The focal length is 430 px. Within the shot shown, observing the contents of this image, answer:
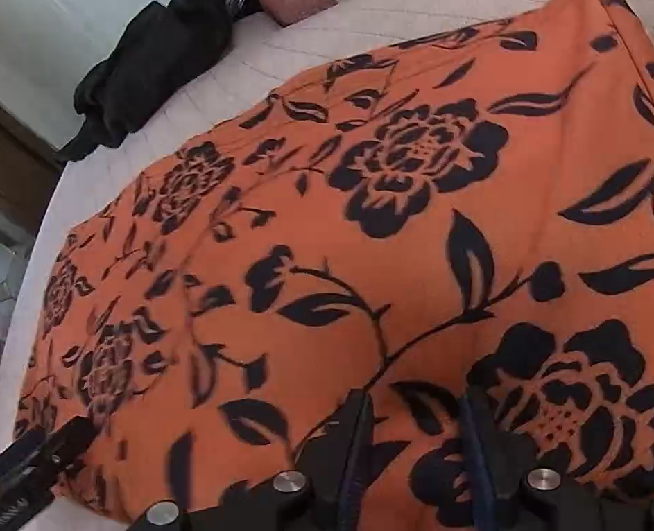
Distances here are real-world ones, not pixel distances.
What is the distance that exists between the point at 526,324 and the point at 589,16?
5.83 inches

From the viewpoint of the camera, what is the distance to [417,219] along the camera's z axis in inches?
5.96

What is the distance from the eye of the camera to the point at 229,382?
165mm

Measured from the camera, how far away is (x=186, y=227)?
25.0 centimetres

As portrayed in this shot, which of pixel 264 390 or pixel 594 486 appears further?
pixel 264 390

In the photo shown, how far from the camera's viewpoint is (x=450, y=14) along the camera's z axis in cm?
25.2

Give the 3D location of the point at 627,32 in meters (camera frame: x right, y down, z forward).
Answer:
(0.120, -0.103, 0.126)

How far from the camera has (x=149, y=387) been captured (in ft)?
0.640

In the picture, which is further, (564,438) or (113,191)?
(113,191)

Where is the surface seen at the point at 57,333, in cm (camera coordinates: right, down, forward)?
(-22.6, 5.1, 29.8)

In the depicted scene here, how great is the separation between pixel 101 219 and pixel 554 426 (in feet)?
1.260

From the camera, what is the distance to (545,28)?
0.544 feet

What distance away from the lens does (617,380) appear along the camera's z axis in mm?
84

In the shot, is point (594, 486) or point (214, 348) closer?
point (594, 486)

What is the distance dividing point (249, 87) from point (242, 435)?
0.985 ft

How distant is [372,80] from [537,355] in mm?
184

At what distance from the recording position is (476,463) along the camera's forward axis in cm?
7.9

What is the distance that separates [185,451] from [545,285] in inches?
5.94

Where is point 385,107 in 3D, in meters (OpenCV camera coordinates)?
(0.027, -0.080, 0.203)

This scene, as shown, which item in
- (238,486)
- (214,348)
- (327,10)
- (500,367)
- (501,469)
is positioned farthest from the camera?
(327,10)

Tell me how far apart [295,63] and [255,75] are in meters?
0.046

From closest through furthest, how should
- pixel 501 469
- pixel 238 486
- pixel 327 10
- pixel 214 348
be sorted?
pixel 501 469 → pixel 238 486 → pixel 214 348 → pixel 327 10

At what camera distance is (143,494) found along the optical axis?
16.1 cm
